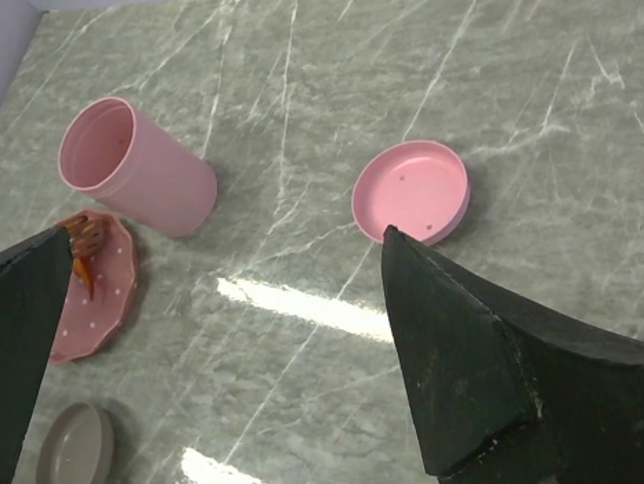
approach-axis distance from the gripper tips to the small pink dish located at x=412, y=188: 24.9 cm
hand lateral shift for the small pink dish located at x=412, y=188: 17.0 cm to the right
